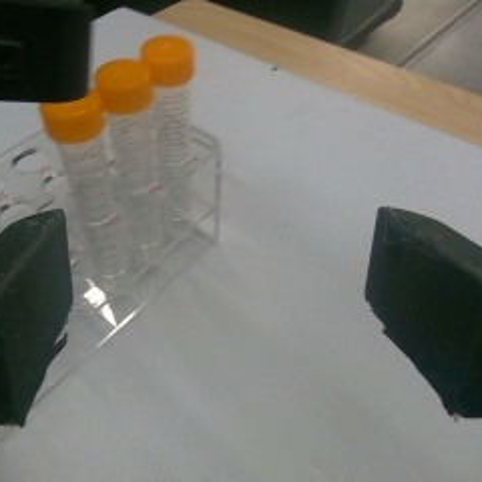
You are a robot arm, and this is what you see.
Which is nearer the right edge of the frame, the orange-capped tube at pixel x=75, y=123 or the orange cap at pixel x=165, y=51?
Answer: the orange cap
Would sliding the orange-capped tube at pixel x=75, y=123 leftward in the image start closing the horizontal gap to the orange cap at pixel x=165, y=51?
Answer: no
